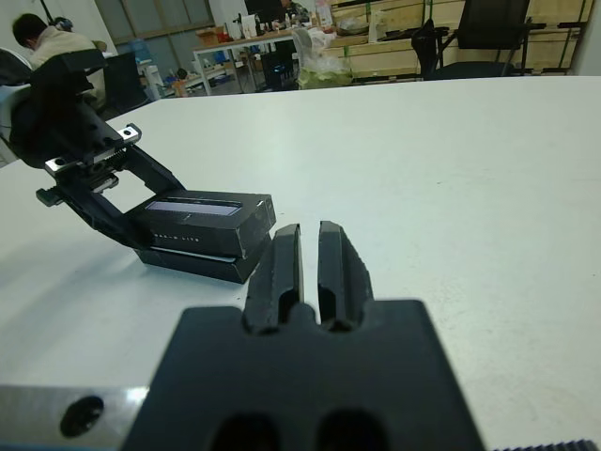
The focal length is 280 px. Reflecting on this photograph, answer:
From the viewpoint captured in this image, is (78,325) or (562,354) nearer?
(562,354)

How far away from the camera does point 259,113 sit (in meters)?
0.576

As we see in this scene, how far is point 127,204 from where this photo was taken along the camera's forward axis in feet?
1.126

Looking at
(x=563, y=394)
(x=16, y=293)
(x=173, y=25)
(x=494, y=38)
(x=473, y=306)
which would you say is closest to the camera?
(x=563, y=394)

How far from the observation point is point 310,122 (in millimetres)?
480

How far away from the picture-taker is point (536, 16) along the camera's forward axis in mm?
1769

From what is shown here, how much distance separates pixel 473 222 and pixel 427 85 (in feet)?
1.454

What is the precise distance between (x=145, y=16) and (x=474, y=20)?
13.702ft

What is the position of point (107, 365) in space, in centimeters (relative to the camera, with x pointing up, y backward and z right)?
(-7.7, -17.2, -12.6)

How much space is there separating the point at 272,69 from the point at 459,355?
13.887ft

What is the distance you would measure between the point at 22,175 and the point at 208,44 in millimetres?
3751

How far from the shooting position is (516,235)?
8.05 inches

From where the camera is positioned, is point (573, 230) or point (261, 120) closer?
point (573, 230)

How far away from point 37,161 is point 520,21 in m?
2.417

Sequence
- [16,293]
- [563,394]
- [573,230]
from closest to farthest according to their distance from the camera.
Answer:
1. [563,394]
2. [573,230]
3. [16,293]

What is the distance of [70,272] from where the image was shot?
0.826ft

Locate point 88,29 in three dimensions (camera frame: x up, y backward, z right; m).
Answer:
(2.502, -3.175, -2.620)

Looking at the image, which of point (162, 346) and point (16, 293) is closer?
point (162, 346)

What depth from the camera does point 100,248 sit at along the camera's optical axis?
0.275 metres

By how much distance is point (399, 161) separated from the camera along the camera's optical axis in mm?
321

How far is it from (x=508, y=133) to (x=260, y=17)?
4078 mm

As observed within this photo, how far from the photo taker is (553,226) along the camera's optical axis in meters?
0.204

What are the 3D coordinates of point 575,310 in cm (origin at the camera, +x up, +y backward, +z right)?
(-3.9, -15.3, 14.9)
